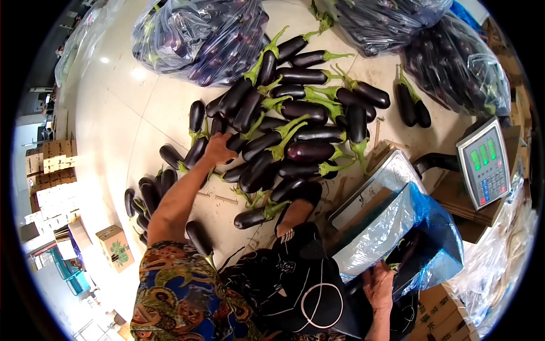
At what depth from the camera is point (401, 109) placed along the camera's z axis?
0.476m

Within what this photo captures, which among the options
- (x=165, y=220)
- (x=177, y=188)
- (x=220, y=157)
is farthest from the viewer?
(x=220, y=157)

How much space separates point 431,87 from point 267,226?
0.846 metres

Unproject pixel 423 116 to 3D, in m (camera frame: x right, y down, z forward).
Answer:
(0.530, -0.204, 0.443)

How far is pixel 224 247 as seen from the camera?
70.2 cm

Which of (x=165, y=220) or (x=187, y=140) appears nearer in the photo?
(x=165, y=220)

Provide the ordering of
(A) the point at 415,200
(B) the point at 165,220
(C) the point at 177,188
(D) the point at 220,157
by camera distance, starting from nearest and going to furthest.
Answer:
1. (A) the point at 415,200
2. (B) the point at 165,220
3. (C) the point at 177,188
4. (D) the point at 220,157

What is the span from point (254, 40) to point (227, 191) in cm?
53.9

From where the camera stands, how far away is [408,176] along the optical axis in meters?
0.447

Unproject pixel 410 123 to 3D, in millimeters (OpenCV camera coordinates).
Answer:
(470, -174, 468)

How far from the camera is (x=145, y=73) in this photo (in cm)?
60.8

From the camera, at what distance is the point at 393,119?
20.12 inches

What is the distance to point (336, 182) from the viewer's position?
0.577m

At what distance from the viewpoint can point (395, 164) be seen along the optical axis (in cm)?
45.1

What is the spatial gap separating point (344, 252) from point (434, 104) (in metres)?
0.708

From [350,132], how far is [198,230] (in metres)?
0.669

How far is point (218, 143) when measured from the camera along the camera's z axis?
18.61 inches

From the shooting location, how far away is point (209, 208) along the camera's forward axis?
0.662 m

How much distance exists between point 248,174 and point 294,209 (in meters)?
0.189

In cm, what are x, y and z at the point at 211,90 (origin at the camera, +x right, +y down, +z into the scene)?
(-25.1, -31.1, 57.9)

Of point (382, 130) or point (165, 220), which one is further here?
point (382, 130)

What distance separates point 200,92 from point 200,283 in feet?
2.113
